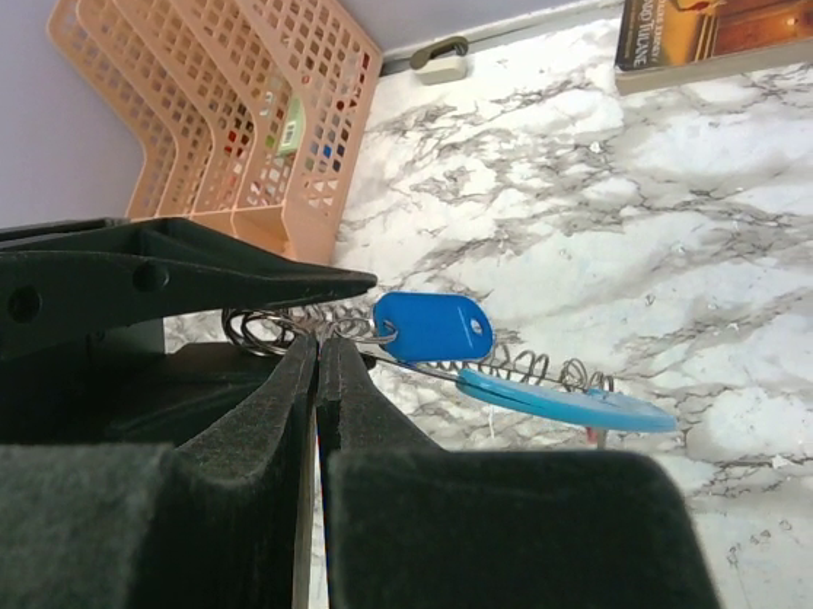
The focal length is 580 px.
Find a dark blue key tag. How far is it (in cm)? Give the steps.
Location: (436, 327)
Edge pixels: (376, 327), (490, 327)
Size in pixels = 490 - 376 = 114 px
Real size ≈ 3.4 cm
Distance = focal length × real size / size in pixels = 580 × 3.4 / 114 = 17.3 cm
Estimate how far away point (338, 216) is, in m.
0.666
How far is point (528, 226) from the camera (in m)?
0.522
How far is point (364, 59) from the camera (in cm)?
71.0
